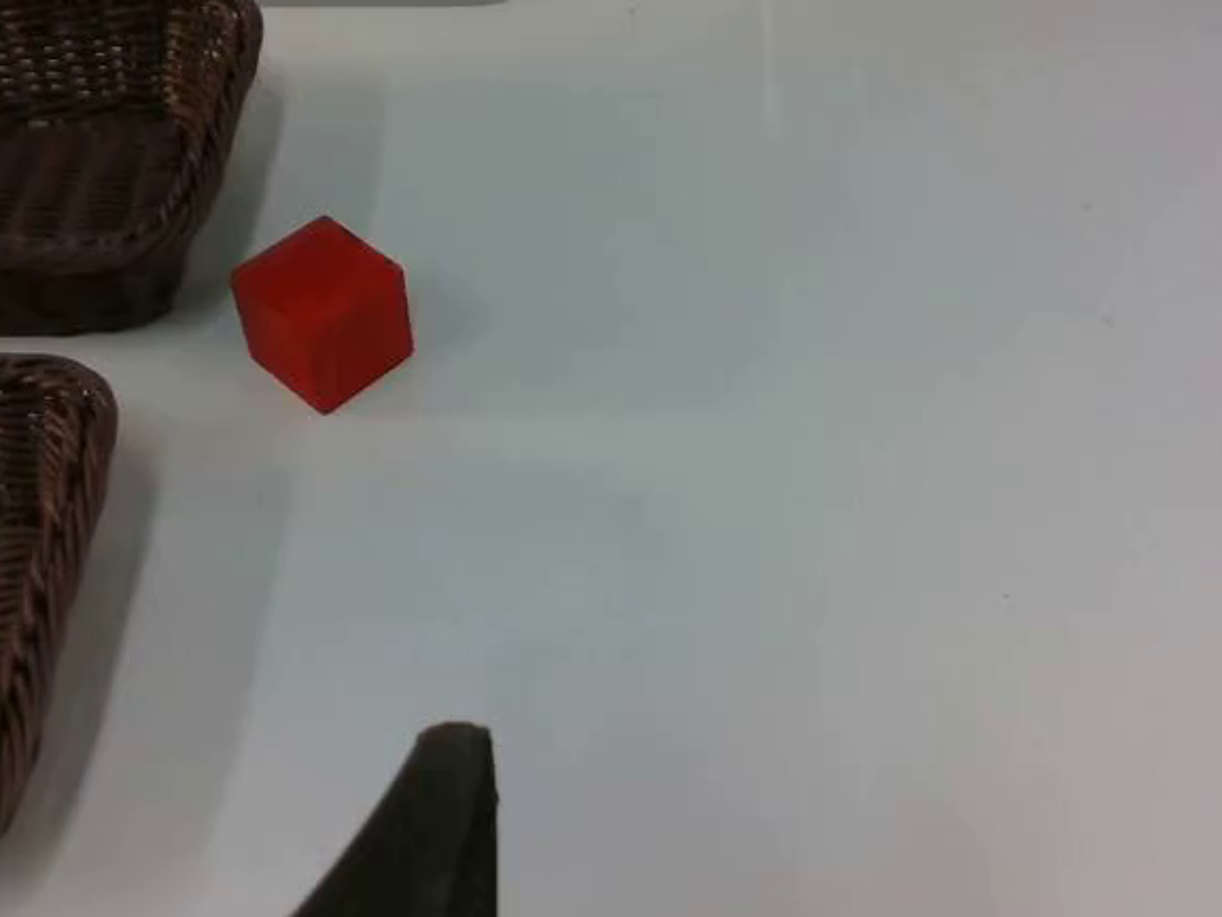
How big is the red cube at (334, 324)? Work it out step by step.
Real span: about 6.6 cm
Opposite edges: (279, 242), (372, 381)
Span in pixels = sqrt((372 - 279)^2 + (381 - 242)^2) = 167 px
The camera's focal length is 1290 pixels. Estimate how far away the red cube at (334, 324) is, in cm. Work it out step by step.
Distance = focal length * real span / span in pixels = 1290 * 6.6 / 167 = 51.0 cm
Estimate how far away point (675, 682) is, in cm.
43.7
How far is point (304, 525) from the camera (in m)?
0.487
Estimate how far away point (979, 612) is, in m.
0.452
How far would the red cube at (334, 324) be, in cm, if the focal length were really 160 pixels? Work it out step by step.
Distance = focal length * real span / span in pixels = 160 * 6.6 / 167 = 6.3 cm
